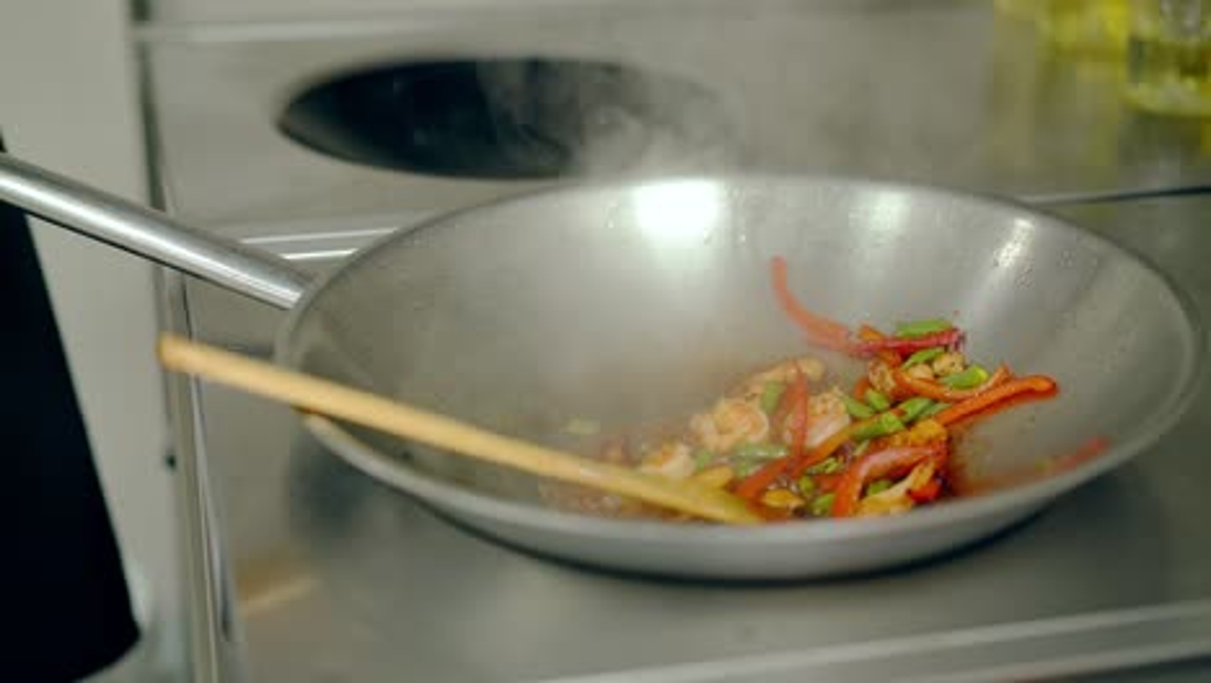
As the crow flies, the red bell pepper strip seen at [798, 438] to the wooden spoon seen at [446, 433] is 17.8 cm.
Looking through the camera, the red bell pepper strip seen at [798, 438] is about 105.3 cm away.
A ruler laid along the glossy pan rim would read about 32.1 cm.
